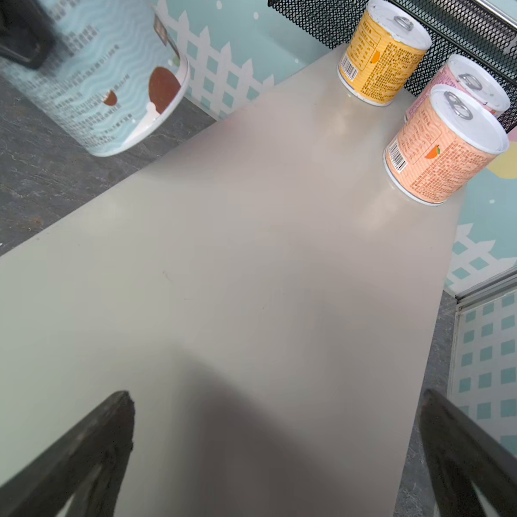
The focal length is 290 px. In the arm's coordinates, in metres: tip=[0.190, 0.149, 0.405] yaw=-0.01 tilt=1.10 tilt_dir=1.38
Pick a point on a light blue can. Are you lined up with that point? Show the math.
Light blue can: at (110, 80)
Spot straight below the gripper: (237, 425)
Offset right in the image ≈ -0.079 m
Offset up in the image ≈ 0.116 m
Image right, in the arm's axes = (cos(yaw), sin(yaw)) = (cos(-0.01), sin(-0.01)) = (1.000, -0.010)
Image up, in the arm's axes = (-sin(yaw), cos(yaw)) = (0.010, 1.000)
Move = offset right × image right + offset up × image up = -0.079 × (1.000, -0.010) + 0.116 × (0.010, 1.000) = (-0.078, 0.117) m
Goal = tip + move = (0.190, 0.149) + (-0.078, 0.117) = (0.112, 0.266) m
Distance to move = √((-0.078)² + 0.117²) = 0.141 m
Lined up (within 0.02 m)? 0.141 ≥ 0.02, so no
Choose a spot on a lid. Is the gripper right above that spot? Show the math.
Lid: at (463, 114)
Spot straight below the gripper: (237, 425)
Offset right in the image ≈ 0.161 m
Offset up in the image ≈ 0.208 m
Image right, in the arm's axes = (cos(yaw), sin(yaw)) = (cos(-0.01), sin(-0.01)) = (1.000, -0.010)
Image up, in the arm's axes = (-sin(yaw), cos(yaw)) = (0.010, 1.000)
Move = offset right × image right + offset up × image up = 0.161 × (1.000, -0.010) + 0.208 × (0.010, 1.000) = (0.163, 0.206) m
Goal = tip + move = (0.190, 0.149) + (0.163, 0.206) = (0.353, 0.355) m
Distance to move = √(0.163² + 0.206²) = 0.263 m
Lined up (within 0.02 m)? 0.263 ≥ 0.02, so no
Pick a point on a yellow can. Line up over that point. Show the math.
Yellow can: at (388, 47)
Spot straight below the gripper: (237, 425)
Offset right in the image ≈ 0.112 m
Offset up in the image ≈ 0.290 m
Image right, in the arm's axes = (cos(yaw), sin(yaw)) = (cos(-0.01), sin(-0.01)) = (1.000, -0.010)
Image up, in the arm's axes = (-sin(yaw), cos(yaw)) = (0.010, 1.000)
Move = offset right × image right + offset up × image up = 0.112 × (1.000, -0.010) + 0.290 × (0.010, 1.000) = (0.115, 0.289) m
Goal = tip + move = (0.190, 0.149) + (0.115, 0.289) = (0.305, 0.438) m
Distance to move = √(0.115² + 0.289²) = 0.311 m
Lined up before the move (within 0.02 m)? 0.311 ≥ 0.02, so no
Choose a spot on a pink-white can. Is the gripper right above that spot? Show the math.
Pink-white can: at (461, 73)
Spot straight below the gripper: (237, 425)
Offset right in the image ≈ 0.186 m
Offset up in the image ≈ 0.278 m
Image right, in the arm's axes = (cos(yaw), sin(yaw)) = (cos(-0.01), sin(-0.01)) = (1.000, -0.010)
Image up, in the arm's axes = (-sin(yaw), cos(yaw)) = (0.010, 1.000)
Move = offset right × image right + offset up × image up = 0.186 × (1.000, -0.010) + 0.278 × (0.010, 1.000) = (0.189, 0.276) m
Goal = tip + move = (0.190, 0.149) + (0.189, 0.276) = (0.379, 0.425) m
Distance to move = √(0.189² + 0.276²) = 0.335 m
Lined up (within 0.02 m)? 0.335 ≥ 0.02, so no
